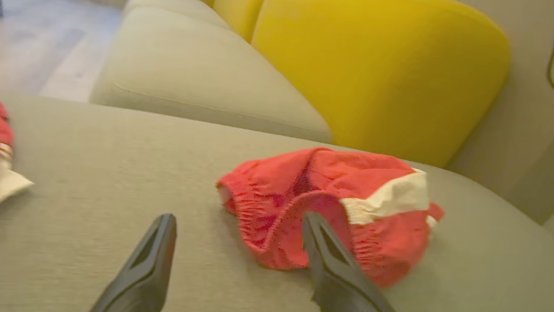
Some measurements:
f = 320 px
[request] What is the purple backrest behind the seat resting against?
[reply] The backrest is yellow, not purple
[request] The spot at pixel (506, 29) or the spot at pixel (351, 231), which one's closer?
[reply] spot at pixel (351, 231)
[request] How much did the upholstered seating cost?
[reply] Can't tell from the photo
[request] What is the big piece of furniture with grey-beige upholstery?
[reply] A sofa or cushioned bench
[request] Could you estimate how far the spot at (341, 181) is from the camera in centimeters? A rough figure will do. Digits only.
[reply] 27
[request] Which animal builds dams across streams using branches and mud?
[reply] The beaver
